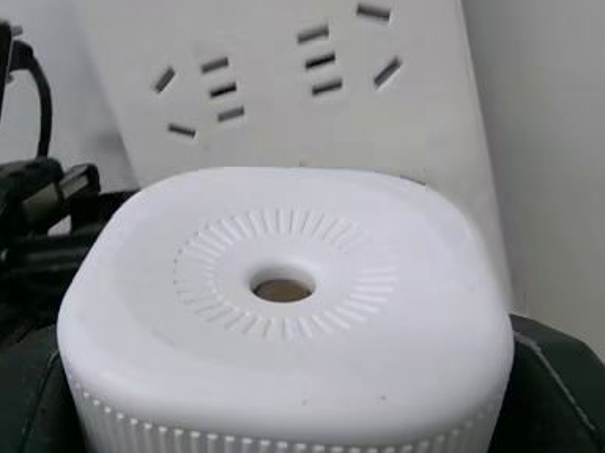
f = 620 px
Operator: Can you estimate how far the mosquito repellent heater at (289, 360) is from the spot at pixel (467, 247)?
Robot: 1.4 inches
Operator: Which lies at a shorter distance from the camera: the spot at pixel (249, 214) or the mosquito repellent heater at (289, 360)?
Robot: the mosquito repellent heater at (289, 360)
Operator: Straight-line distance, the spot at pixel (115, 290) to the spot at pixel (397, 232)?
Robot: 1.7 inches
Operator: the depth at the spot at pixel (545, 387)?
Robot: 3.0 inches
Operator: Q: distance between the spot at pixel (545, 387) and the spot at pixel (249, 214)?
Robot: 1.9 inches
